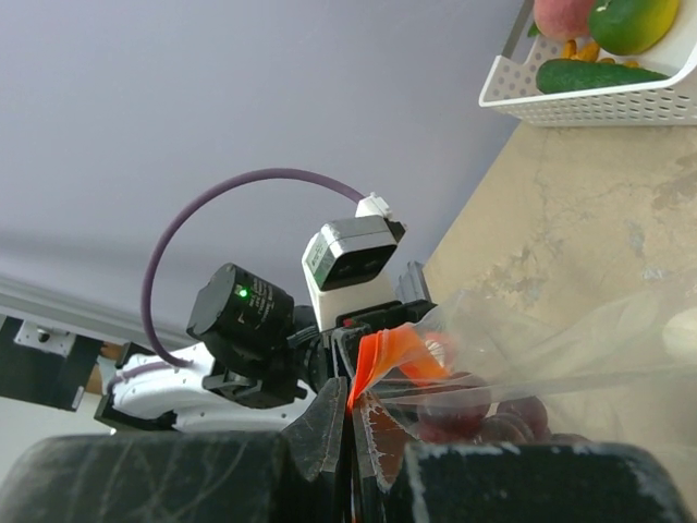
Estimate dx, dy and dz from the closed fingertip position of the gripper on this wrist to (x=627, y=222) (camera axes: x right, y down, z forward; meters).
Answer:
(0.246, -0.072, 0.264)

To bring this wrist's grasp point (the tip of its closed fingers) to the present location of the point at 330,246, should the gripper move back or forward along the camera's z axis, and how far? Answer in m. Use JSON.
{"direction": "forward", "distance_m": 0.128}

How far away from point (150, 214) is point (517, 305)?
0.53 m

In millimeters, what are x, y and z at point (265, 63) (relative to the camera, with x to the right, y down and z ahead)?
(-105, -249, 598)

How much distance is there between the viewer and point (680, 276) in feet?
1.14

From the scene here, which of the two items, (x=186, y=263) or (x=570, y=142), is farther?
(x=186, y=263)

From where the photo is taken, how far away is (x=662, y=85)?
1.046 feet

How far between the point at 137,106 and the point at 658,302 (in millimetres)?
613

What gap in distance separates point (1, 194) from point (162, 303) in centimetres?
27.8

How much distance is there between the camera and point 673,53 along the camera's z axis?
1.373 feet

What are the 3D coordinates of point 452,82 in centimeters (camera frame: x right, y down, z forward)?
(13.8, -23.7, 62.5)

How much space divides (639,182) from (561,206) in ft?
0.31

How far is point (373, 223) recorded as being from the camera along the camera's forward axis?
0.28 meters

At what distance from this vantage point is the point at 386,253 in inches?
11.10

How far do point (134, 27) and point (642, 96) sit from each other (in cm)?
54.1

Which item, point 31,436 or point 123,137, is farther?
point 31,436

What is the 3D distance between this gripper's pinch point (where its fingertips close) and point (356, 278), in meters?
0.15

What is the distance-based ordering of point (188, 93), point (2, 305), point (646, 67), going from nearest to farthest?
point (646, 67), point (188, 93), point (2, 305)

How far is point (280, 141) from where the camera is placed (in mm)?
656

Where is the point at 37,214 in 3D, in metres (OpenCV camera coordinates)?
(-0.450, -0.069, 0.685)

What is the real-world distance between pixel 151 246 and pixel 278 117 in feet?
0.94

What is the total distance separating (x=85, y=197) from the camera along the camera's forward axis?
0.68 meters

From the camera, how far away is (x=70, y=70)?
1.891ft

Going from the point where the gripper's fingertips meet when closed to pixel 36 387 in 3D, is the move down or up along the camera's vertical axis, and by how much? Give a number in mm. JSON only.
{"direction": "down", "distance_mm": 259}

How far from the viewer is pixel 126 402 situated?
0.52 meters

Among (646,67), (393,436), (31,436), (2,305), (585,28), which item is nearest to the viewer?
(393,436)
